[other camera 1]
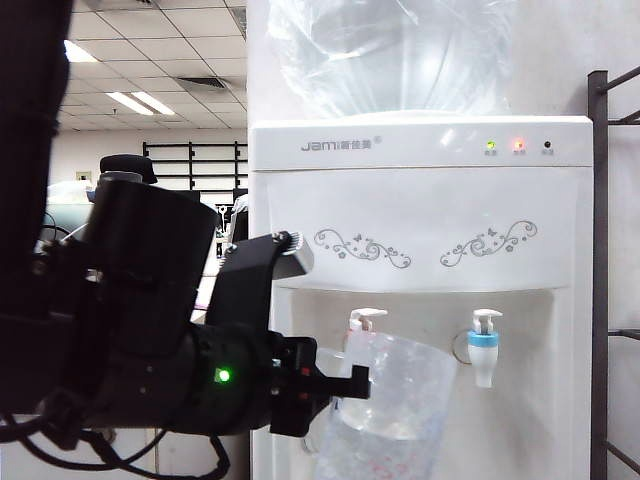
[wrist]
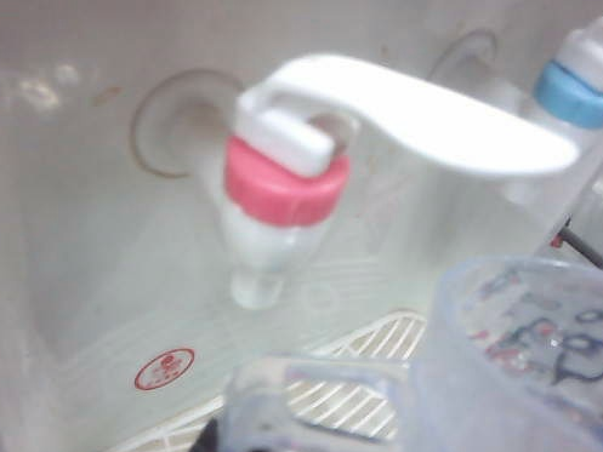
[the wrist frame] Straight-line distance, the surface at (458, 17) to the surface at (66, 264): 14.3 centimetres.
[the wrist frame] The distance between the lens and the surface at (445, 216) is 28.2 centimetres.
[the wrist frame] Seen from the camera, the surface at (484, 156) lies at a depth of 7.9 centimetres.
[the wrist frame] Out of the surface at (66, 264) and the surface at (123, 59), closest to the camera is the surface at (123, 59).
